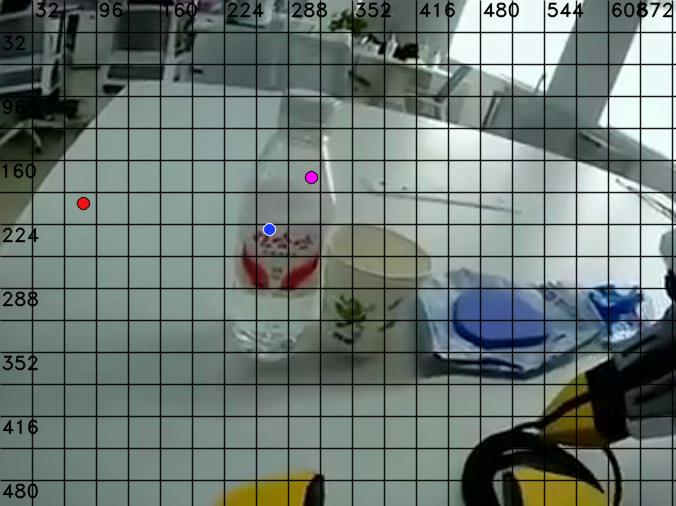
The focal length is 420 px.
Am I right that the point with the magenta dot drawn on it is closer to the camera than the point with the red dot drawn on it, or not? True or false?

True

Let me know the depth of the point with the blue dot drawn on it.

Approx. 9.0 inches

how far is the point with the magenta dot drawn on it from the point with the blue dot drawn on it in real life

Approx. 1.4 inches

